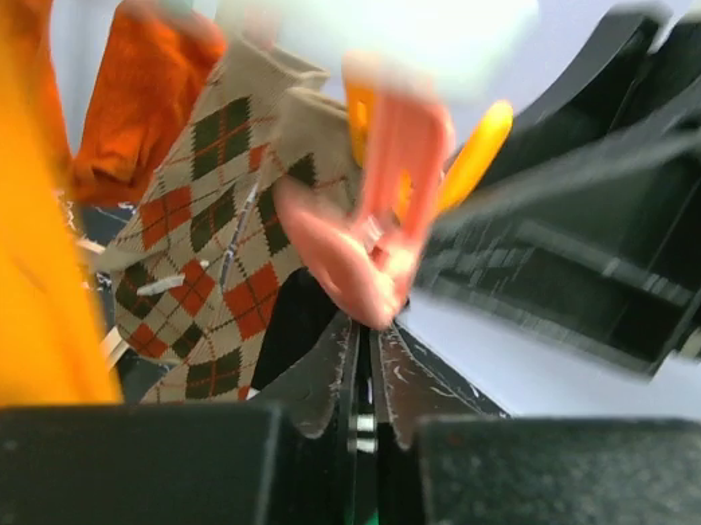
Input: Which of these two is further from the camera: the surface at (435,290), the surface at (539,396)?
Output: the surface at (539,396)
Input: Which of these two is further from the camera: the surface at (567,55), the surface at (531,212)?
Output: the surface at (567,55)
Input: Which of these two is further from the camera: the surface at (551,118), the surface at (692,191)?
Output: the surface at (551,118)
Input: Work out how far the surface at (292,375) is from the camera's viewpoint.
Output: 0.096 metres
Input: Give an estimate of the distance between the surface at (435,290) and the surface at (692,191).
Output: 0.072 metres
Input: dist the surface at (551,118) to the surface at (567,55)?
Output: 0.448 metres
